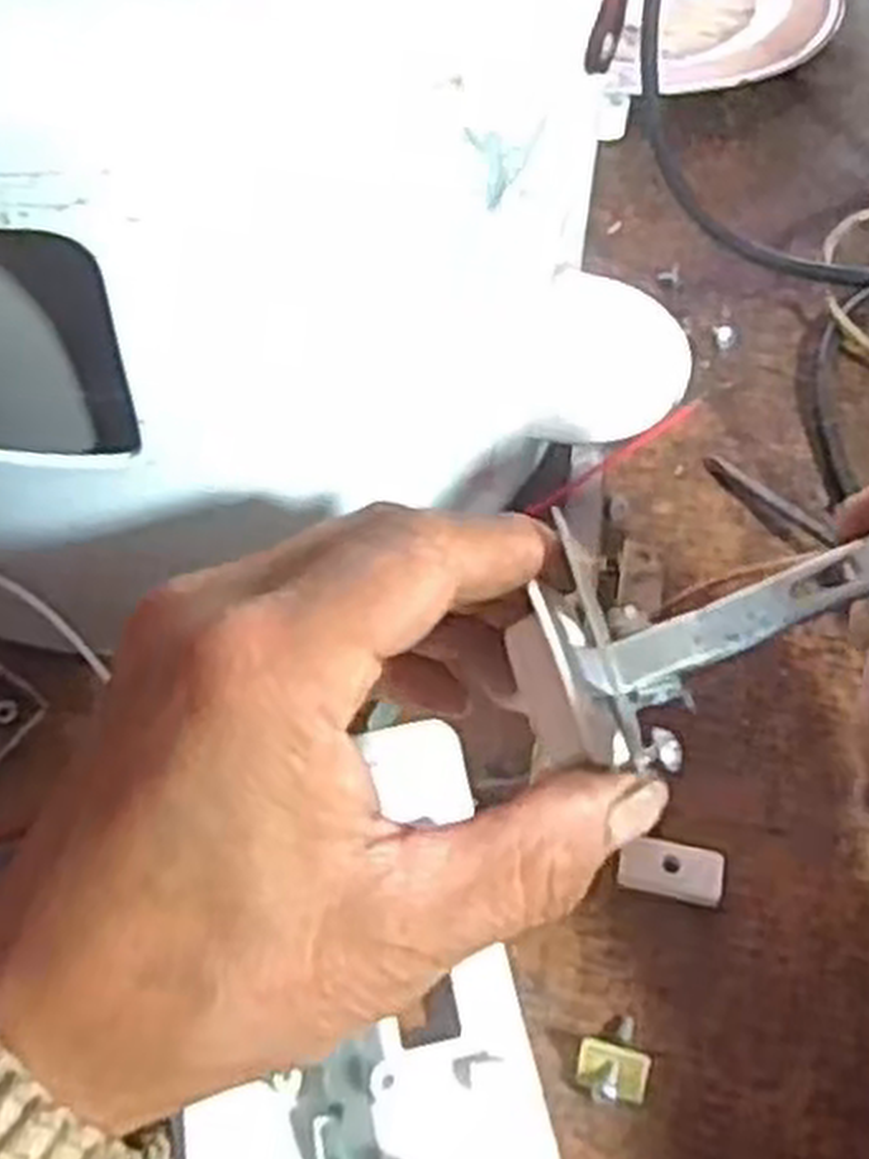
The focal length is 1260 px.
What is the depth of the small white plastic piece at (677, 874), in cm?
32.4
